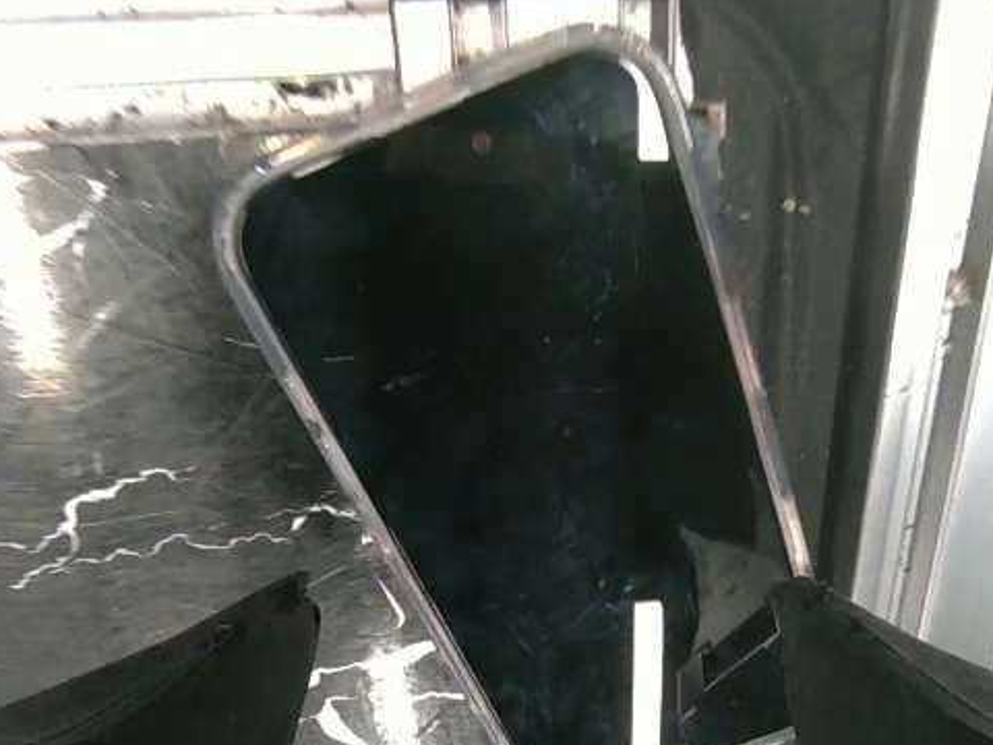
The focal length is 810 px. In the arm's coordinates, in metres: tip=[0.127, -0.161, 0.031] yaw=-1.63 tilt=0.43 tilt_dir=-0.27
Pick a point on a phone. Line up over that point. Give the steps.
Phone: pixel (480, 301)
Going straight down, the gripper lands at: (541, 568)
Offset right in the image ≈ -0.009 m
Offset up in the image ≈ 0.053 m
Image right, in the arm's axes = (cos(yaw), sin(yaw)) = (cos(-1.63), sin(-1.63)) = (-0.059, -0.998)
Image up, in the arm's axes = (-sin(yaw), cos(yaw)) = (0.998, -0.059)
Move = offset right * image right + offset up * image up = -0.009 * (-0.059, -0.998) + 0.053 * (0.998, -0.059) = (0.053, 0.006) m
Target = tip + move = (0.127, -0.161) + (0.053, 0.006) = (0.180, -0.155) m
Distance to move = sqrt(0.053^2 + 0.006^2) = 0.053 m
Already lined up (within 0.02 m)? 0.053 >= 0.02, so no
